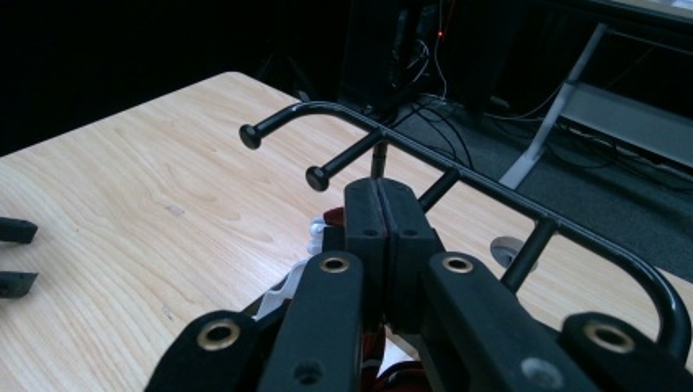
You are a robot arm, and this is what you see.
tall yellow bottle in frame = 0
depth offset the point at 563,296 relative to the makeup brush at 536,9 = not in the image
